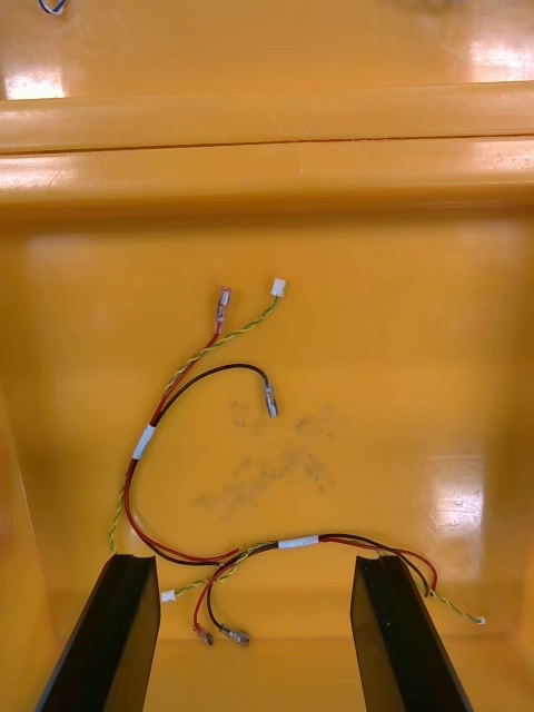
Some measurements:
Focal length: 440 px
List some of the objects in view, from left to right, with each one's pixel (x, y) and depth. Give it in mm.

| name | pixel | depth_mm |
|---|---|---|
| red black wire harness | [225, 563] | 264 |
| yellow plastic bin | [375, 160] | 141 |

